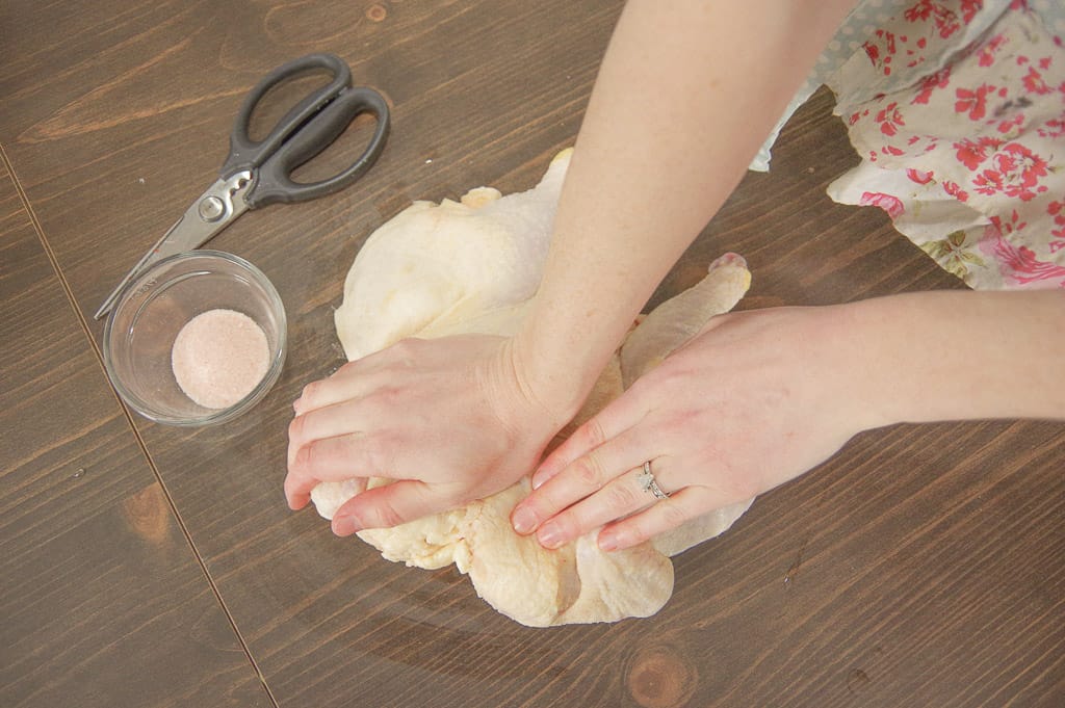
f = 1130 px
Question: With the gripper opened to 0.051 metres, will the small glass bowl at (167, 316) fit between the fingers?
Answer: no

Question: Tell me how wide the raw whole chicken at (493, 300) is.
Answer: It measures about 0.234 metres.

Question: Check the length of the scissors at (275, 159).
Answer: Best guess, 0.201 metres.

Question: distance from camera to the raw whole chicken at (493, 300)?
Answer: Approximately 0.603 metres.

